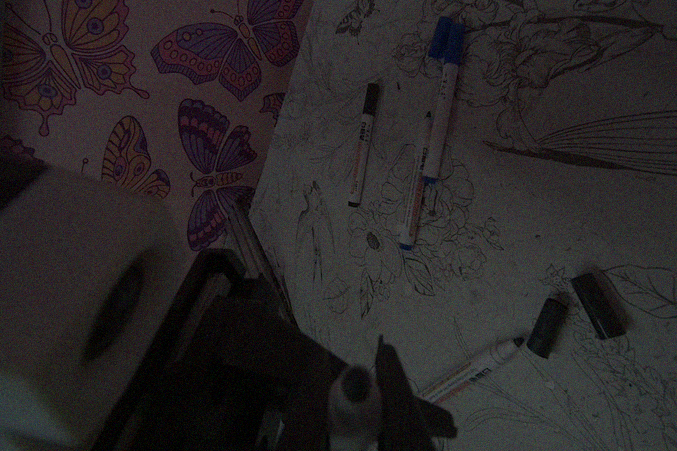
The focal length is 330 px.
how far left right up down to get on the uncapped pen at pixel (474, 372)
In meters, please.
0.100 m to the right and 0.157 m down
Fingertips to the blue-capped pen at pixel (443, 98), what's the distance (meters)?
approx. 0.249 m
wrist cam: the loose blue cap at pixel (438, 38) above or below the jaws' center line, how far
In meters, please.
0.060 m up
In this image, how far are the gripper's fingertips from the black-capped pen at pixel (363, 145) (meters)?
approx. 0.301 m
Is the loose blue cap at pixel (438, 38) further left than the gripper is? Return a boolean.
false
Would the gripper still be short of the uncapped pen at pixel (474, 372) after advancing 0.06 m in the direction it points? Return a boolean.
true
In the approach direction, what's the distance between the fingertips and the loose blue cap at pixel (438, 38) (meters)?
approx. 0.270 m
